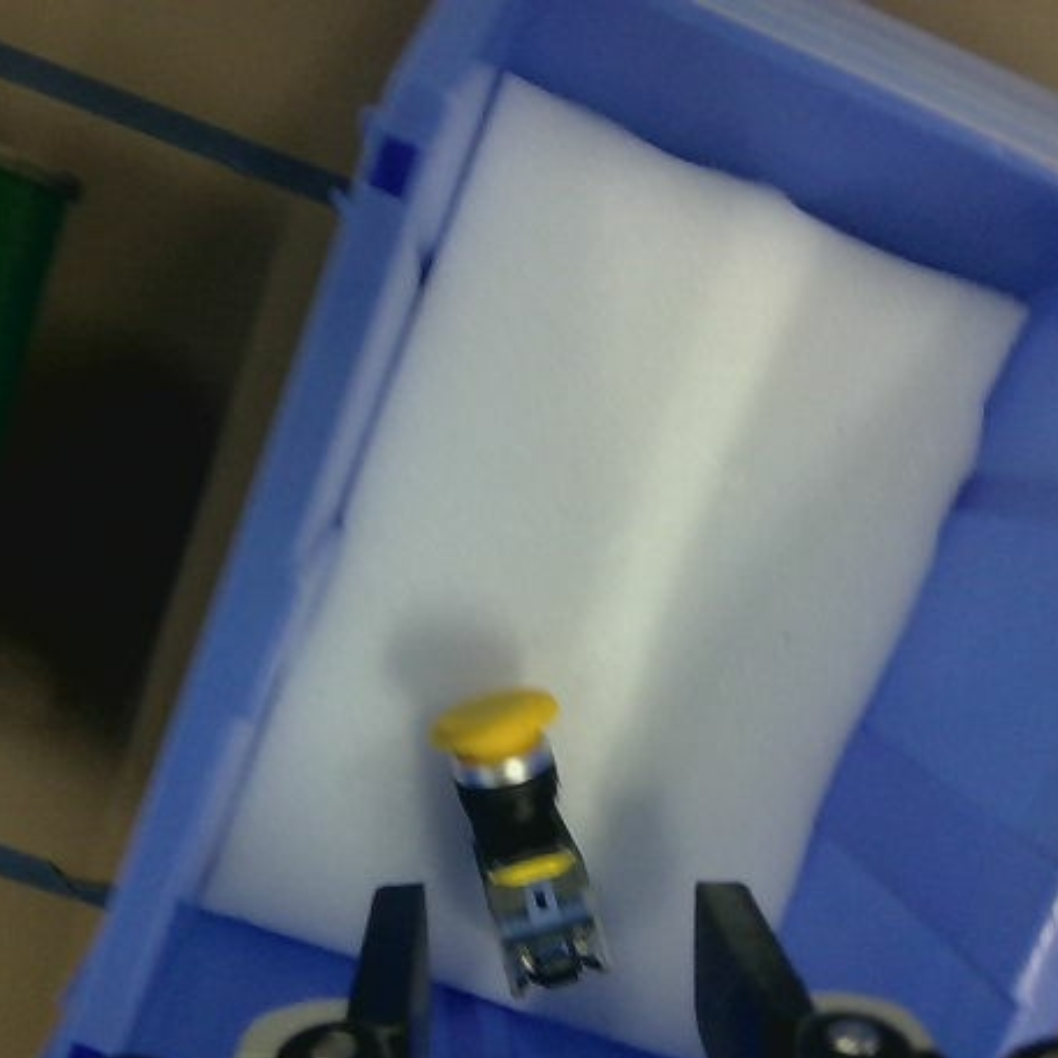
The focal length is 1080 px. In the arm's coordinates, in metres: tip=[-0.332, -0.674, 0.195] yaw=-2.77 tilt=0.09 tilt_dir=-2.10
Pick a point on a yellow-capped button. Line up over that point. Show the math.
Yellow-capped button: pixel (493, 729)
Where the gripper would land: (487, 735)
Gap right in the image ≈ 0.001 m
Gap up in the image ≈ 0.001 m
Image right, in the arm's axes = (cos(yaw), sin(yaw)) = (cos(-2.77), sin(-2.77)) = (-0.932, -0.363)
Image up, in the arm's axes = (-sin(yaw), cos(yaw)) = (0.363, -0.932)
Move = gap right · image right + gap up · image up = 0.001 · (-0.932, -0.363) + 0.001 · (0.363, -0.932) = (-0.001, -0.001) m
Target = tip + move = (-0.332, -0.674) + (-0.001, -0.001) = (-0.333, -0.675) m
Distance to move = √((-0.001)² + (-0.001)²) = 0.001 m
Lined up to begin with (within 0.02 m)? 0.001 < 0.02, so yes
